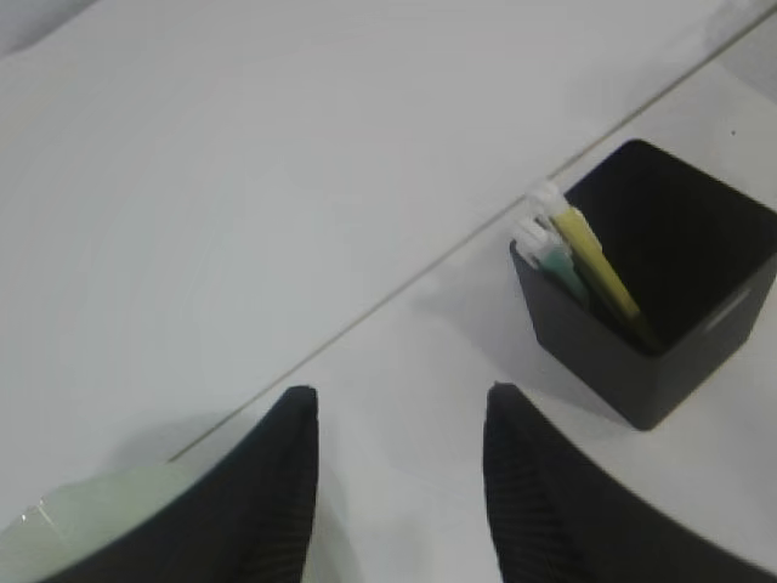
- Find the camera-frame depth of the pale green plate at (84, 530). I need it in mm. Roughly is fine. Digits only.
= 307
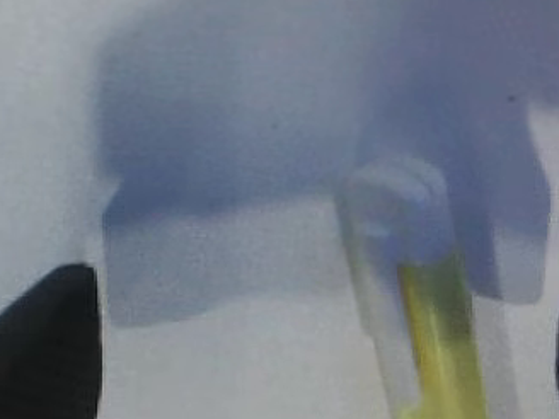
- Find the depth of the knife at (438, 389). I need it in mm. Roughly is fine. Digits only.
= 124
